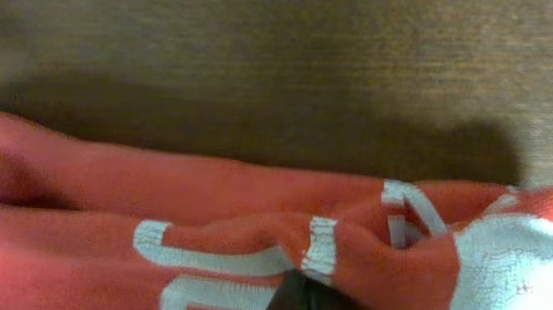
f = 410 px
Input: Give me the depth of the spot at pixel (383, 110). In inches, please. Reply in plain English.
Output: The distance from the camera to the spot at pixel (383, 110) comes out to 4.6 inches.
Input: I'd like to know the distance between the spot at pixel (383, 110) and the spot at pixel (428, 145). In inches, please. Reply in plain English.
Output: The distance from the spot at pixel (383, 110) to the spot at pixel (428, 145) is 0.7 inches.
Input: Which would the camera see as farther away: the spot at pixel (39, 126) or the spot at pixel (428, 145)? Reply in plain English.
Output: Checking the spot at pixel (39, 126) against the spot at pixel (428, 145), the farther from the camera turns out to be the spot at pixel (39, 126).
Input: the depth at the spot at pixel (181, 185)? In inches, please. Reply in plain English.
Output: The camera sees the spot at pixel (181, 185) at a depth of 5.0 inches.
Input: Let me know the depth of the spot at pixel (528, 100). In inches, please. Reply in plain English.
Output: The estimated depth of the spot at pixel (528, 100) from the camera is 4.1 inches.
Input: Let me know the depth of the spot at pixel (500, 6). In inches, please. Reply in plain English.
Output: The estimated depth of the spot at pixel (500, 6) from the camera is 4.1 inches.
